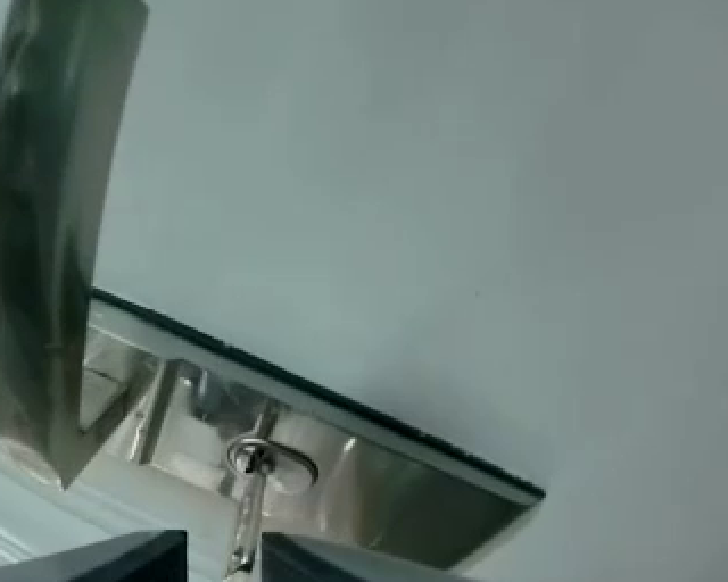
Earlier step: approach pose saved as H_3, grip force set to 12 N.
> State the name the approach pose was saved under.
H_3
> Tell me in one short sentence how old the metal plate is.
I can't tell its age from the photo.
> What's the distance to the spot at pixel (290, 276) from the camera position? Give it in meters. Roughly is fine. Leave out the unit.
0.11
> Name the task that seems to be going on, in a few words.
Using a key in a lock
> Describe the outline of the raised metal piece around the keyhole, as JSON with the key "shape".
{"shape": "oval"}
